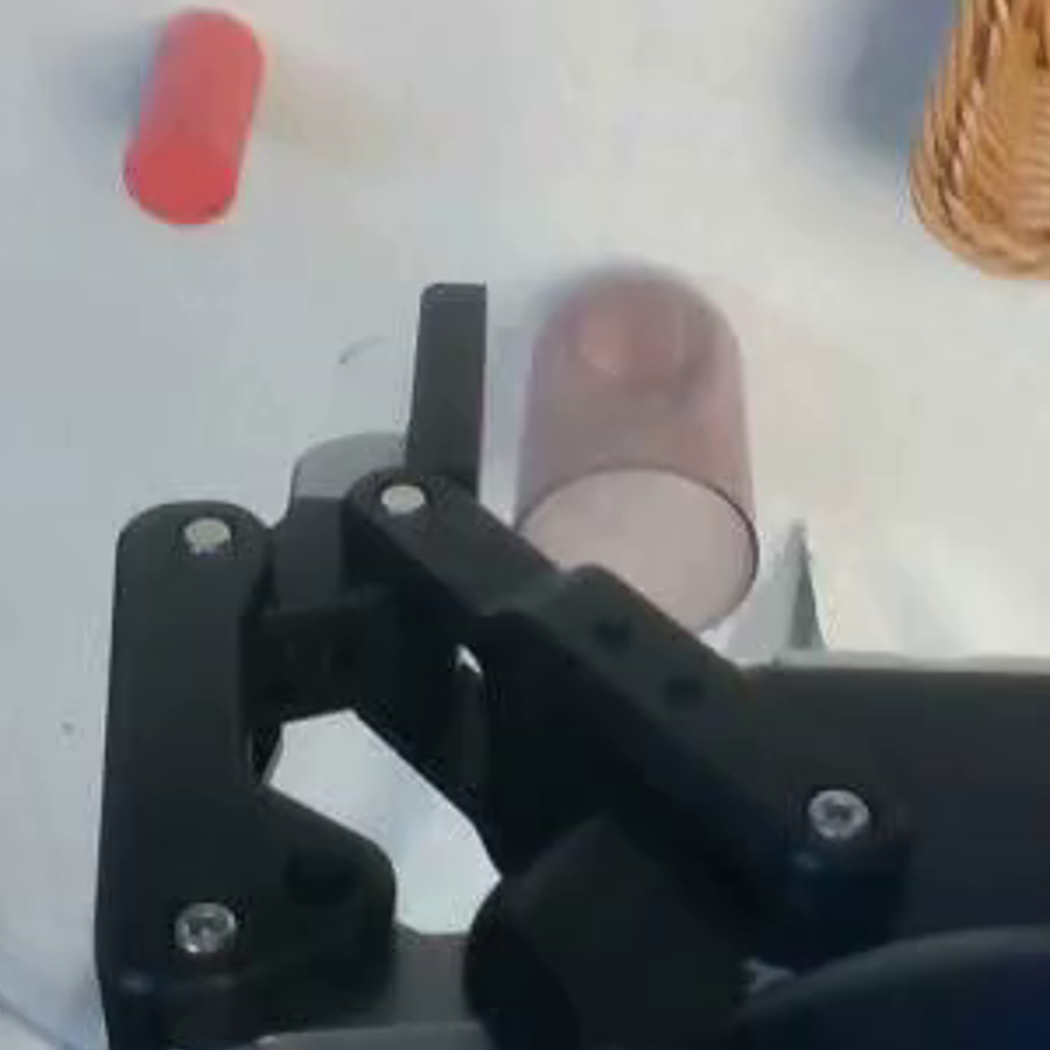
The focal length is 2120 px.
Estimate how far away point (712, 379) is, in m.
0.609
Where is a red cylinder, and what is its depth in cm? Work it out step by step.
Location: (201, 92)
Edges: (142, 104), (248, 129)
Size in the image = √((248 - 142)² + (129 - 104)²) = 109 px
Real size ≈ 2.7 cm
Depth = focal length × real size / size in the image = 2120 × 2.7 / 109 = 52.5 cm
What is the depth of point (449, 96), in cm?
59.4
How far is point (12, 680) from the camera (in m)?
0.777
